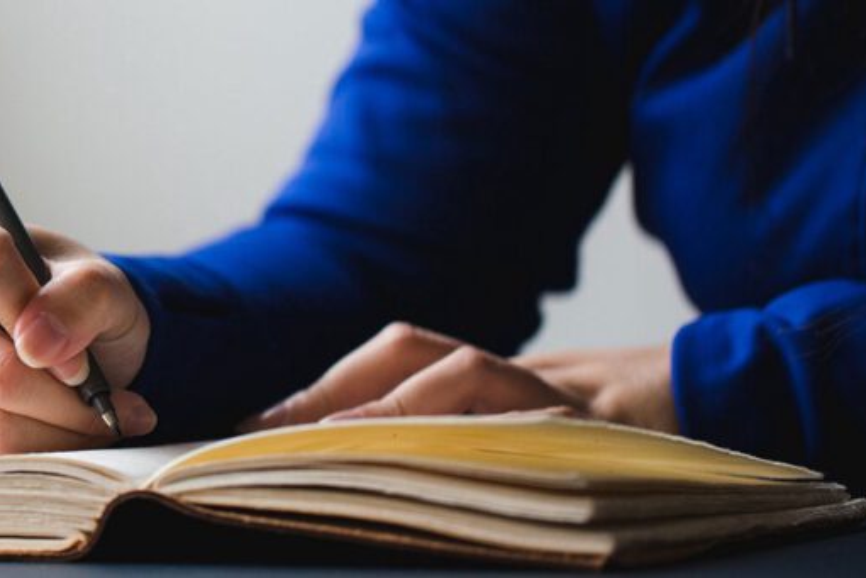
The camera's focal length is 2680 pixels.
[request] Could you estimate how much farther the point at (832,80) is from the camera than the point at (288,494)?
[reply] 27.2 cm
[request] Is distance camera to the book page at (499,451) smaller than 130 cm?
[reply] Yes
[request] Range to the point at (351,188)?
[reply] 100.7 cm
